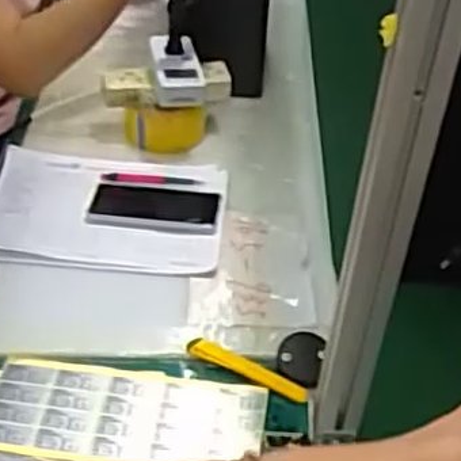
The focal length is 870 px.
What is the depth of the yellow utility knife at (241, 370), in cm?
92.9
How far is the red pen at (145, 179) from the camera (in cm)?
114.2
